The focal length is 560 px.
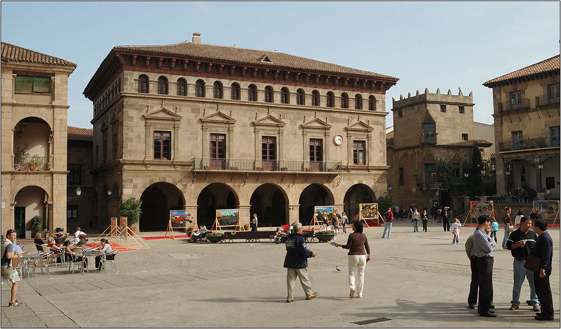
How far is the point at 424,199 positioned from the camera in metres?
53.0

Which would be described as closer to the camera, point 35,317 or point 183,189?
point 35,317

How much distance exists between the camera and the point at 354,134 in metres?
42.8

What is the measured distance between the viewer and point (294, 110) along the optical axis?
40875 millimetres

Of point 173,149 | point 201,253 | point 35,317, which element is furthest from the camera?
point 173,149

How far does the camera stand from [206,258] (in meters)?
20.4

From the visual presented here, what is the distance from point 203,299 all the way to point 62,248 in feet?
28.5

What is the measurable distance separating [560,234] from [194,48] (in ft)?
98.2

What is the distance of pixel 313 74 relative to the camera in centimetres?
4134

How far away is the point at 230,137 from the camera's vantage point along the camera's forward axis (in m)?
38.8

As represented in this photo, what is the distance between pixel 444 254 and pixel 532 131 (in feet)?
98.3

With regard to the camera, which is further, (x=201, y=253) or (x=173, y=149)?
(x=173, y=149)

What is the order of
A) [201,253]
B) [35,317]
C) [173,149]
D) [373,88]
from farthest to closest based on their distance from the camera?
[373,88], [173,149], [201,253], [35,317]

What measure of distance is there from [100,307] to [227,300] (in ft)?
7.88

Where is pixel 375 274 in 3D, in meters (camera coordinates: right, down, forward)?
(2.43, 2.84, 14.41)

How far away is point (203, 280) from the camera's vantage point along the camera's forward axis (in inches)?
561

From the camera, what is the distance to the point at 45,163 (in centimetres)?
3164

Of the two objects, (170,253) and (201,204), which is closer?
(170,253)

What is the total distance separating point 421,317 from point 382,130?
117 feet

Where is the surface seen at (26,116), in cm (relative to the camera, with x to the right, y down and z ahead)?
(-1360, -258, 3008)

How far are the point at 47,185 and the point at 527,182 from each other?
37.3 metres

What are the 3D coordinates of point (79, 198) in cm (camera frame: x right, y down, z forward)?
(-1628, 277, 4544)

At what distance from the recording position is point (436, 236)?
29359mm
